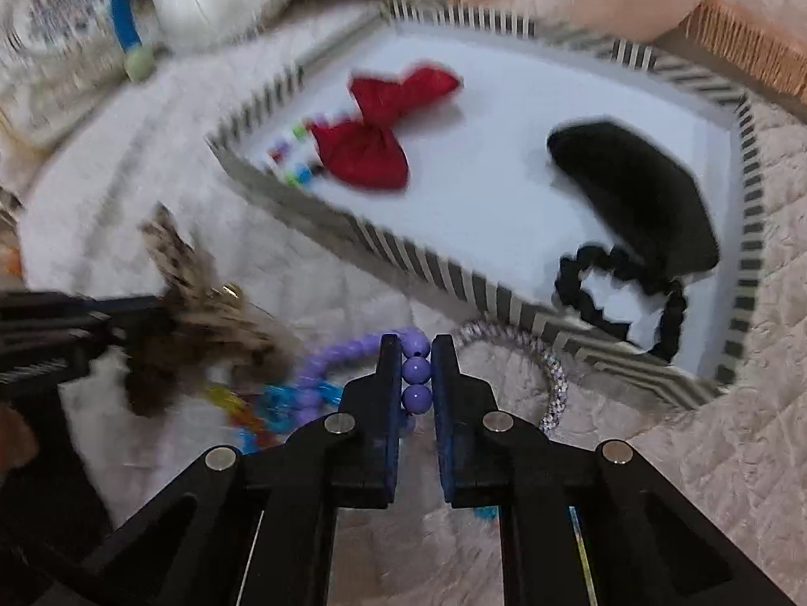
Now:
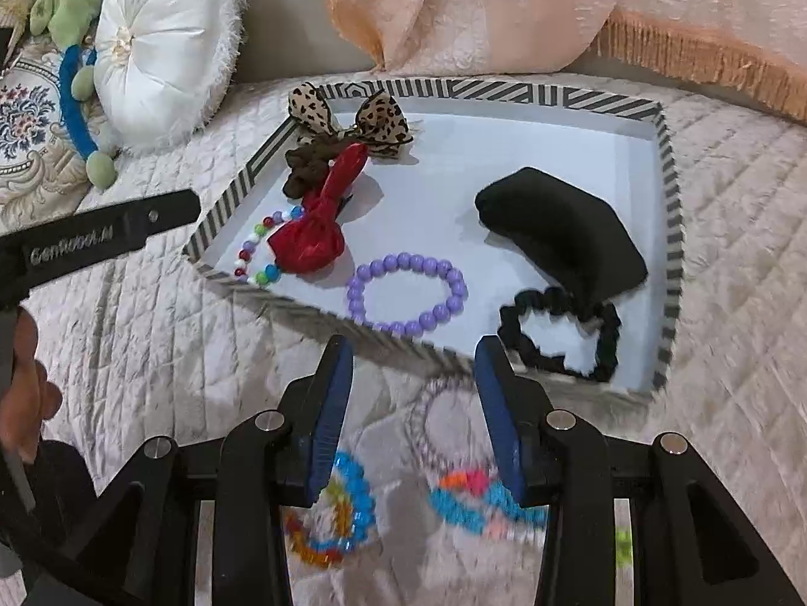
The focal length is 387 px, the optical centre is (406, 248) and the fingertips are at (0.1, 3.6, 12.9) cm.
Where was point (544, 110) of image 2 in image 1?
[626, 73]
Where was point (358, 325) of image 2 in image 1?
[398, 244]
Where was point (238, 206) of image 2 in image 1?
[280, 108]
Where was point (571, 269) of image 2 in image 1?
[645, 231]
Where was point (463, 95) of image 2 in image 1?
[544, 39]
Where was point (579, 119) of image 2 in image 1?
[660, 91]
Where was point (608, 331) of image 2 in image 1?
[674, 310]
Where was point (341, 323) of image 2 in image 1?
[377, 239]
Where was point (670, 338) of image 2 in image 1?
[743, 331]
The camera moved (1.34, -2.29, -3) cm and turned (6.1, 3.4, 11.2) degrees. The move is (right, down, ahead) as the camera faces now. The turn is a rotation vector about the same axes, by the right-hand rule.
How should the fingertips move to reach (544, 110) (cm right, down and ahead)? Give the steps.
Match in image 1: (626, 73)
Lens distortion: too large to triangulate
Depth ≈ 29.4 cm
Right of the camera ≈ 11.6 cm
Down from the camera ≈ -11.6 cm
From the fingertips = (right, down, depth) - fingertips = (11.6, -11.6, 29.4) - (0.1, 3.6, 12.9) = (11.5, -15.2, 16.5) cm
Between the fingers? no
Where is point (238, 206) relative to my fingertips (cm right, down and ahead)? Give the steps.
Match in image 1: (280, 108)
Lens distortion: too large to triangulate
Depth ≈ 31.3 cm
Right of the camera ≈ -14.7 cm
Down from the camera ≈ -3.7 cm
From the fingertips = (right, down, depth) - fingertips = (-14.7, -3.7, 31.3) - (0.1, 3.6, 12.9) = (-14.8, -7.3, 18.4) cm
Between the fingers? no
